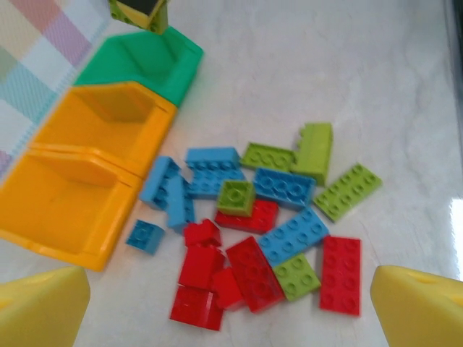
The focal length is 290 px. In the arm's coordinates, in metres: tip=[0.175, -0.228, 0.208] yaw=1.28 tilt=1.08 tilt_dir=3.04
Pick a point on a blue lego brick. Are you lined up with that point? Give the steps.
Blue lego brick: pixel (290, 238)
Spot straight below the gripper: (304, 331)
Offset right in the image ≈ 0.001 m
Offset up in the image ≈ 0.077 m
Image right, in the arm's axes = (cos(yaw), sin(yaw)) = (cos(1.28), sin(1.28)) = (0.287, 0.958)
Image up, in the arm's axes = (-sin(yaw), cos(yaw)) = (-0.958, 0.287)
Move = offset right × image right + offset up × image up = 0.001 × (0.287, 0.958) + 0.077 × (-0.958, 0.287) = (-0.073, 0.023) m
Goal = tip + move = (0.175, -0.228) + (-0.073, 0.023) = (0.102, -0.205) m
Length of the move = √((-0.073)² + 0.023²) = 0.077 m
Lined up (within 0.02 m)? 0.077 ≥ 0.02, so no
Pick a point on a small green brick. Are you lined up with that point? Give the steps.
Small green brick: pixel (359, 182)
Spot straight below the gripper: (304, 331)
Offset right in the image ≈ 0.076 m
Offset up in the image ≈ 0.129 m
Image right, in the arm's axes = (cos(yaw), sin(yaw)) = (cos(1.28), sin(1.28)) = (0.287, 0.958)
Image up, in the arm's axes = (-sin(yaw), cos(yaw)) = (-0.958, 0.287)
Move = offset right × image right + offset up × image up = 0.076 × (0.287, 0.958) + 0.129 × (-0.958, 0.287) = (-0.102, 0.110) m
Goal = tip + move = (0.175, -0.228) + (-0.102, 0.110) = (0.073, -0.118) m
Length of the move = √((-0.102)² + 0.110²) = 0.150 m
Lined up (within 0.02 m)? 0.150 ≥ 0.02, so no
